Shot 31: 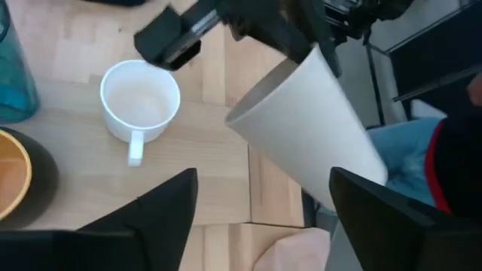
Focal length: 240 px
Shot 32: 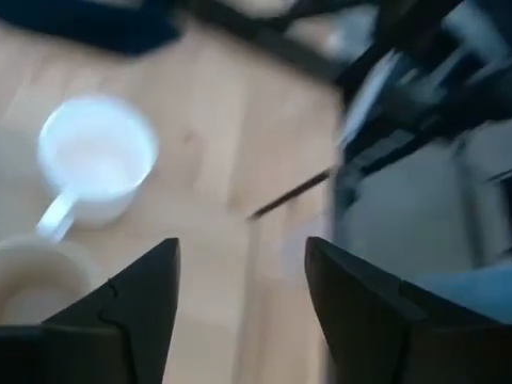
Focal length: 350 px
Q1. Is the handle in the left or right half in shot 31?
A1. Left

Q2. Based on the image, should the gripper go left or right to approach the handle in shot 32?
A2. Left

